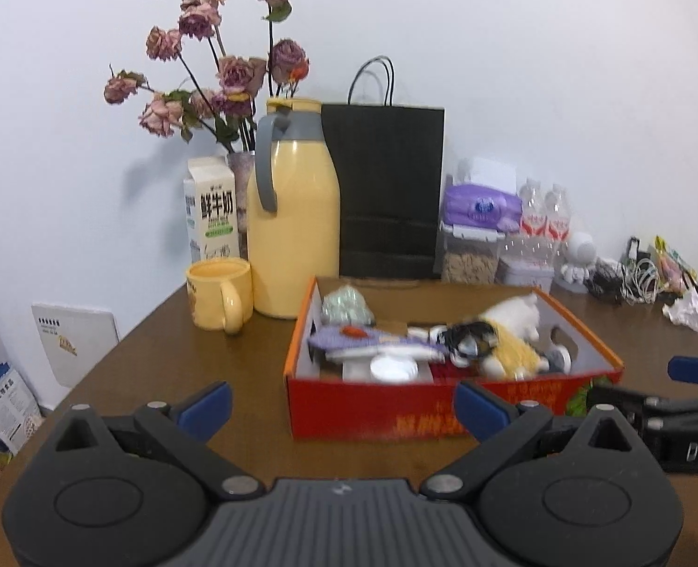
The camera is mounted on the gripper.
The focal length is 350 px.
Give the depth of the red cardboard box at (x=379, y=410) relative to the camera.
0.263 m.
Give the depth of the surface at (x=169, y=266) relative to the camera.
0.761 m.
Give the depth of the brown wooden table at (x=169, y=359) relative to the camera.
0.384 m.
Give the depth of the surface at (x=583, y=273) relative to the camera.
0.669 m.
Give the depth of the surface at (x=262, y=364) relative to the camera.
0.391 m.
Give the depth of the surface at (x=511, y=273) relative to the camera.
0.596 m.
